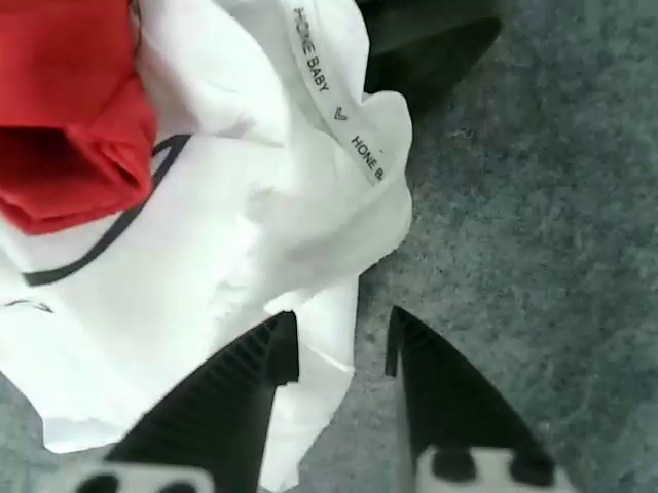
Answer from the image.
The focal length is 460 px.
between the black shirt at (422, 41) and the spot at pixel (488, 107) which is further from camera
spot at pixel (488, 107)

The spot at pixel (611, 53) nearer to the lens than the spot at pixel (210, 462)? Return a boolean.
False

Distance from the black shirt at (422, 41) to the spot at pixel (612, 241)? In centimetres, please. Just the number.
11.8

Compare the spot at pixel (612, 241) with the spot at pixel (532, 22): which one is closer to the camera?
spot at pixel (532, 22)

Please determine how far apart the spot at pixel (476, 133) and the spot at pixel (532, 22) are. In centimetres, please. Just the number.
4.2

